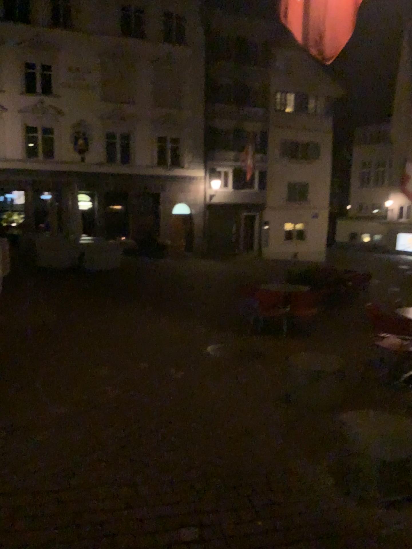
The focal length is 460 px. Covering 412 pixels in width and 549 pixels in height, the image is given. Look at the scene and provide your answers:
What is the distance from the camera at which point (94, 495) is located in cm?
260

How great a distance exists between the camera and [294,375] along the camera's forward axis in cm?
493

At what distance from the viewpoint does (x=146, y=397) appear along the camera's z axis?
4113 millimetres

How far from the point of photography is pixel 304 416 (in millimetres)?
3863

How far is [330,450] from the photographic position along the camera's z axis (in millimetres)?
3266

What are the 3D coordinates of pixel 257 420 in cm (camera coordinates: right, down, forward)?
(43, 125, 378)

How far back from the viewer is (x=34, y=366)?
4.63m

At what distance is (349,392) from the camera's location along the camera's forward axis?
170 inches

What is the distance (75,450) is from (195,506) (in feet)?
3.13

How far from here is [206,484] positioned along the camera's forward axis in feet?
9.12

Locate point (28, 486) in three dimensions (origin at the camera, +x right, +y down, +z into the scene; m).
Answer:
(-1.01, 1.25, 2.63)

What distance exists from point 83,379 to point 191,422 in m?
1.31

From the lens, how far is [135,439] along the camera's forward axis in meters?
3.28

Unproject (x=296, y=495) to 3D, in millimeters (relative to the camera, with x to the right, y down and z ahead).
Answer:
(539, 1346, 2729)
